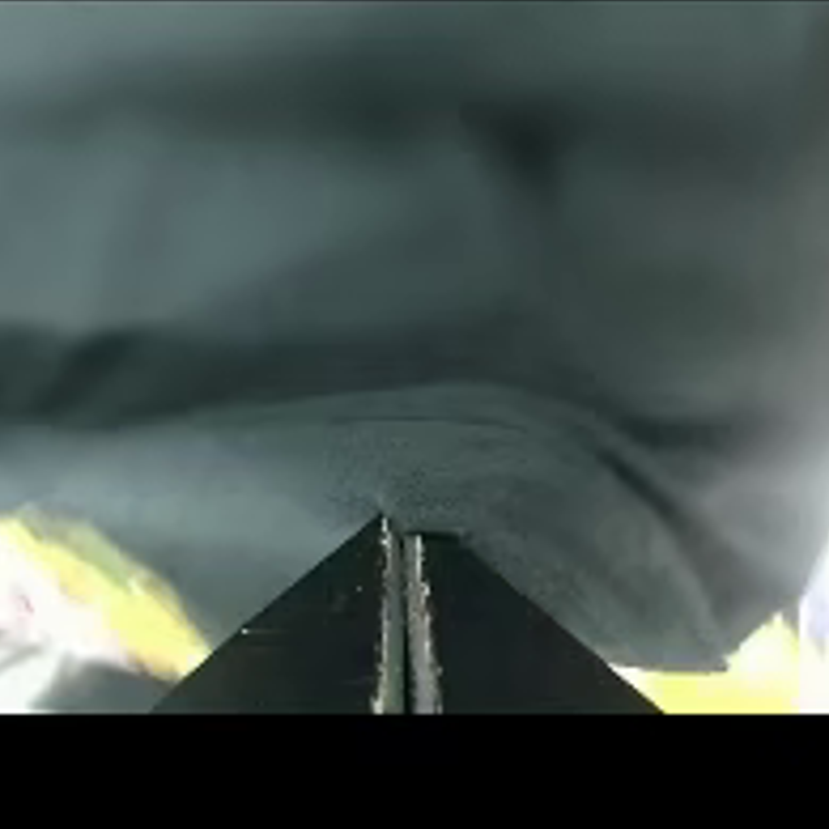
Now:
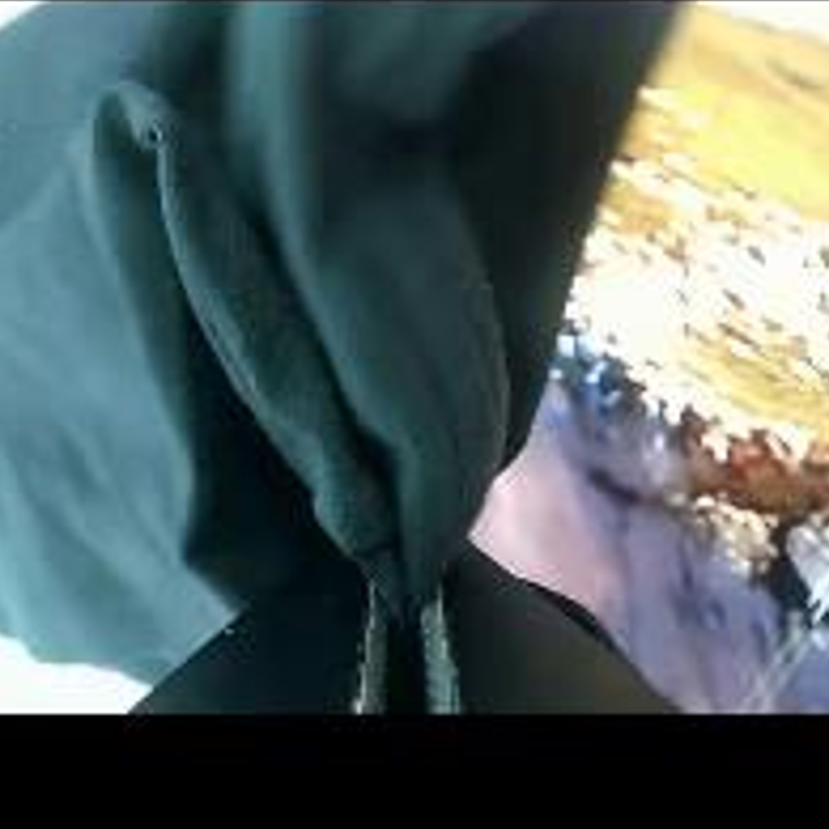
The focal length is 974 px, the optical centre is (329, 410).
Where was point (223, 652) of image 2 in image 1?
on the gripper
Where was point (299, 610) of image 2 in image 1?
on the gripper
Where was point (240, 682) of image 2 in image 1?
on the gripper
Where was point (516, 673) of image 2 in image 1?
on the gripper
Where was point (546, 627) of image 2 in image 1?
on the gripper
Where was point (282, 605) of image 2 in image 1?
on the gripper
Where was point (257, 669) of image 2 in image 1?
on the gripper
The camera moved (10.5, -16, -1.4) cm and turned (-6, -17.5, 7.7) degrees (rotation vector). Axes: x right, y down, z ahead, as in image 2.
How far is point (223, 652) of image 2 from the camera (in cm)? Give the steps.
In image 1: it moves with the camera, so can't triangulate
Depth by eye ≈ 11.6 cm
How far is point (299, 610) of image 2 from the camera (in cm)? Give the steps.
In image 1: it moves with the camera, so can't triangulate
Depth by eye ≈ 13.0 cm
